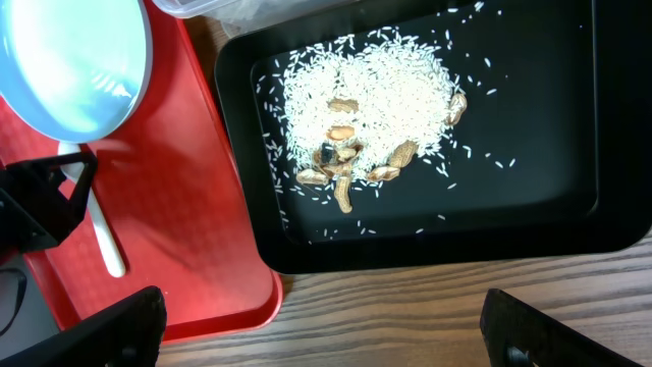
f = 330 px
Tell the distance of the fingers tips to the black tray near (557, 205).
Answer:
Around 23.2 cm.
